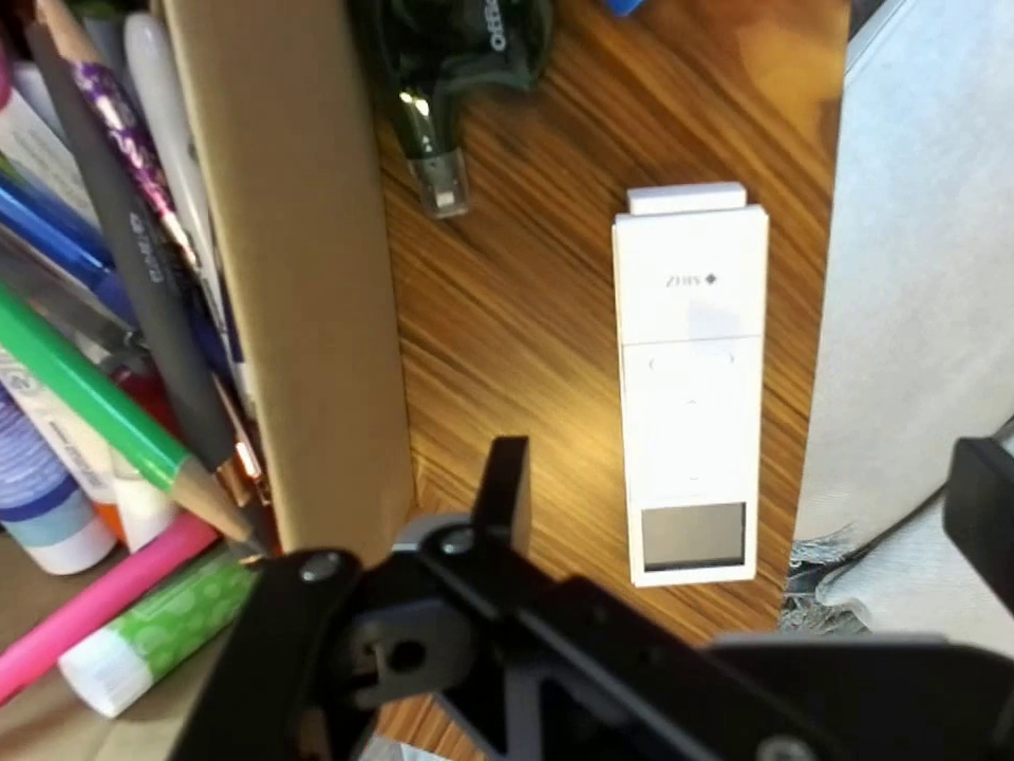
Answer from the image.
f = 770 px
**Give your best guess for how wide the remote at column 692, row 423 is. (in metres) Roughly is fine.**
0.04 m

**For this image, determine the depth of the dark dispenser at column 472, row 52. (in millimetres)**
192 mm

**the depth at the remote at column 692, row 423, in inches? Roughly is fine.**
9 in

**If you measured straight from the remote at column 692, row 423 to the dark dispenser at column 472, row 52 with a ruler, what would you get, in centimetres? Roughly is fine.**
12 cm

